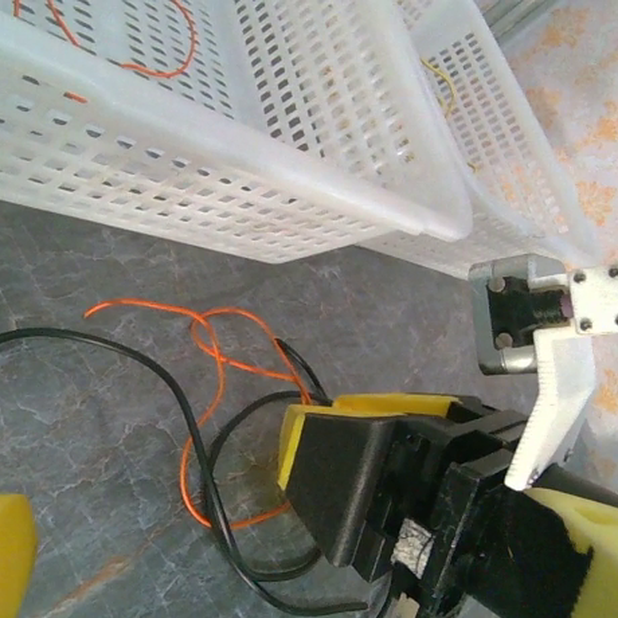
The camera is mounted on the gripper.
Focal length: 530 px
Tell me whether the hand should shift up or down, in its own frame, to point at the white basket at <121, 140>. up
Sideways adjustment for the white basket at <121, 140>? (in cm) 4.5 centimetres left
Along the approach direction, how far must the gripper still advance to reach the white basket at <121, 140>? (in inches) approx. 3.8 inches
